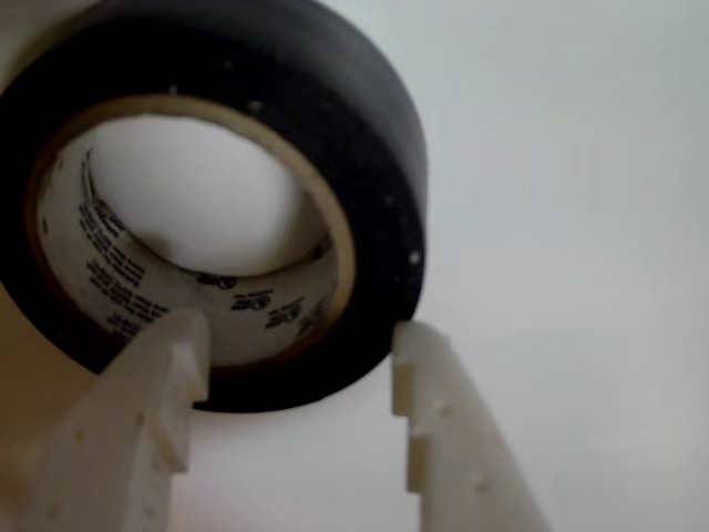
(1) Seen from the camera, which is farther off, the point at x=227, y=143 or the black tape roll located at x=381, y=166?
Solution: The point at x=227, y=143
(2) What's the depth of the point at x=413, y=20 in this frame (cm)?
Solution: Approximately 9.7 cm
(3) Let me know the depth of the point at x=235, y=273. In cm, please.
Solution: Approximately 13.6 cm
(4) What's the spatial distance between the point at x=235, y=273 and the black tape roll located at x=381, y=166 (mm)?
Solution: Approximately 93 mm
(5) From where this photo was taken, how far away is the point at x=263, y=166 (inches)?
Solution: Approximately 4.5 in
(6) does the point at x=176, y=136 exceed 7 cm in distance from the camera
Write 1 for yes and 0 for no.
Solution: 1
